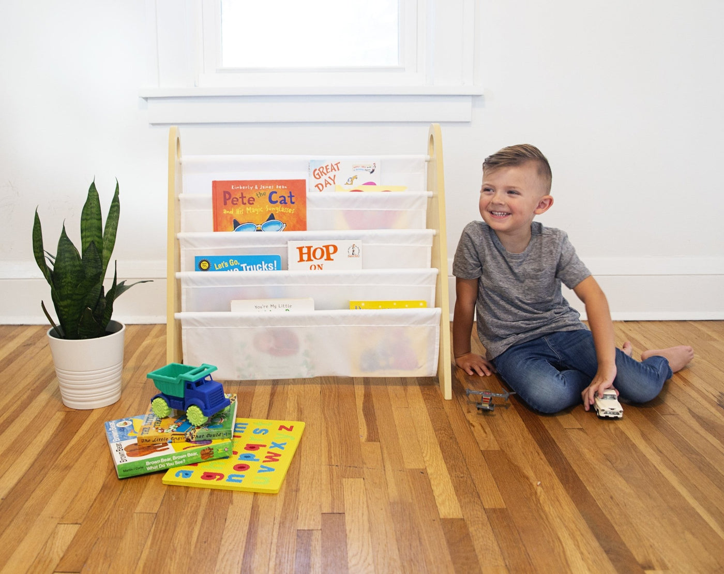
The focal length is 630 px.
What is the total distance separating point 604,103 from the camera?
202cm

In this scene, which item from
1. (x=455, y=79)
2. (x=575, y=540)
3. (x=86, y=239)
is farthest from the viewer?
(x=455, y=79)

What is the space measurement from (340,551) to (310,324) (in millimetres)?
628

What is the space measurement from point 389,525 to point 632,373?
0.74 m

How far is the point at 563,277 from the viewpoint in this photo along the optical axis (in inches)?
60.6

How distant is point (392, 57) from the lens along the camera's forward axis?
2.02 meters

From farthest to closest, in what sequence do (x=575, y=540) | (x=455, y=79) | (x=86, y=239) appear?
(x=455, y=79) → (x=86, y=239) → (x=575, y=540)

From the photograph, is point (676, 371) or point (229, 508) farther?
point (676, 371)

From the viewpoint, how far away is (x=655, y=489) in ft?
3.65

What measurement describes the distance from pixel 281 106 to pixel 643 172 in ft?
3.93

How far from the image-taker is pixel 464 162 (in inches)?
80.0

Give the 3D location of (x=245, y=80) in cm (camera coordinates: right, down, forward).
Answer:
(-37, -65, 199)

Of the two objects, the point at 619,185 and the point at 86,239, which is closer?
the point at 86,239

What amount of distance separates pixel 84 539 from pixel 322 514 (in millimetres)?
368

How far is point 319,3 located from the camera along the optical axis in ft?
6.49

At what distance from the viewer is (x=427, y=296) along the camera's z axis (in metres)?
1.54

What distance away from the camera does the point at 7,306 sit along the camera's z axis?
6.80 ft

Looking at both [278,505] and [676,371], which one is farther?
[676,371]

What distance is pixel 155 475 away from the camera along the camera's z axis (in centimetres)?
115

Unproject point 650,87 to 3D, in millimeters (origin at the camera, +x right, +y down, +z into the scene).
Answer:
(920, -635, 2016)

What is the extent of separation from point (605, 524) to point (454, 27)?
1491mm

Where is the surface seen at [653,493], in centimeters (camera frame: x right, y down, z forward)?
(51, 36, 110)

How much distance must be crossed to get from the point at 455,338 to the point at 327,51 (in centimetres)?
101
